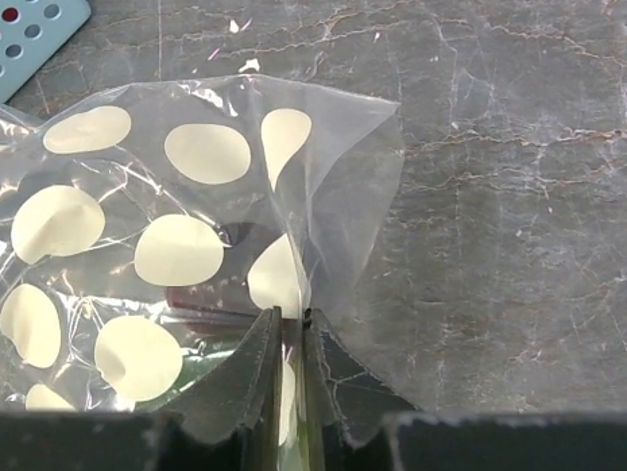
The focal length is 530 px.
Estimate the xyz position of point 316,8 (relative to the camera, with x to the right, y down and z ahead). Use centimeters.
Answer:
(0.1, -11.2, 26.5)

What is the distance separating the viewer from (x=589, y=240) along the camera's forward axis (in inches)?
8.45

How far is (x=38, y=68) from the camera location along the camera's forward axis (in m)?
0.294

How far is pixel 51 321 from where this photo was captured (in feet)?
0.548

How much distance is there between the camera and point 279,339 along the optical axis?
13.7 cm

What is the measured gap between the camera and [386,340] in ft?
0.741

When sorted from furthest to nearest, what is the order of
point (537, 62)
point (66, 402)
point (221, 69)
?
1. point (221, 69)
2. point (537, 62)
3. point (66, 402)

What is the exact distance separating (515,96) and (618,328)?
0.345ft

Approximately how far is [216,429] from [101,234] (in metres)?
0.120

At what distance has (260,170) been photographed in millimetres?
176

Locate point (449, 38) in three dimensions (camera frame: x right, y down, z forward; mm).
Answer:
(62, -90, 245)

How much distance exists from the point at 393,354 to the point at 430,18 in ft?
0.509

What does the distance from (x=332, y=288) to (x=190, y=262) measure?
8.4 centimetres

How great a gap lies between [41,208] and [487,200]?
173 mm

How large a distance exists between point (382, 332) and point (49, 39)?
0.775ft

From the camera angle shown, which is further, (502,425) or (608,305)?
(608,305)

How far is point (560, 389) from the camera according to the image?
0.207 metres

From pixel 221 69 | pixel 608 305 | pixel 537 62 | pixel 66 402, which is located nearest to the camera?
pixel 66 402

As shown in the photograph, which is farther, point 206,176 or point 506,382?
point 506,382

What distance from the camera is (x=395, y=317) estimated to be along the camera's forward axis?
22.7 cm

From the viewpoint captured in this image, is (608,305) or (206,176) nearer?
(206,176)

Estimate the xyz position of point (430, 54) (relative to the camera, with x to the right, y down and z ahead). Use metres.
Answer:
(0.054, -0.083, 0.246)

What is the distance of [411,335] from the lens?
0.734 feet
